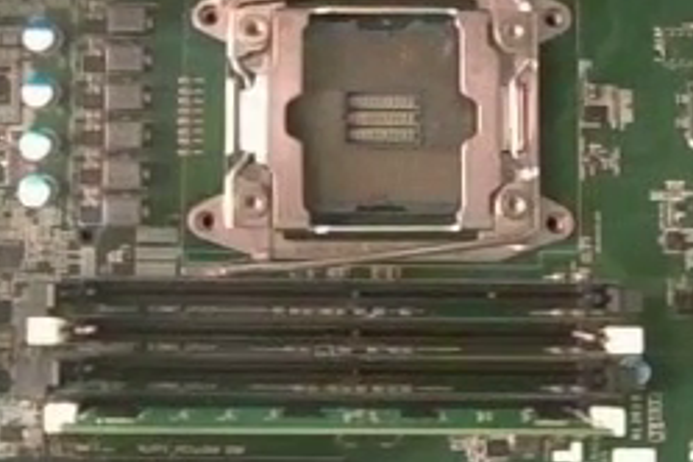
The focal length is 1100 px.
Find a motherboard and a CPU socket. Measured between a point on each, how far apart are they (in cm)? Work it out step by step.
Motherboard: pixel (307, 146), depth ≈ 29.7 cm
CPU socket: pixel (379, 118), depth ≈ 29.9 cm
Difference across the image ≈ 2.1 cm
Depth difference = 29.9 − 29.7 = 0.2 cm
Total distance = √(difference across the image² + depth difference²) = √(2.1² + 0.2²) = 2.1 cm
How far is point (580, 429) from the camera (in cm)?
28.0
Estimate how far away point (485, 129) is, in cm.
29.6
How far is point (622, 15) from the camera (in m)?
0.30
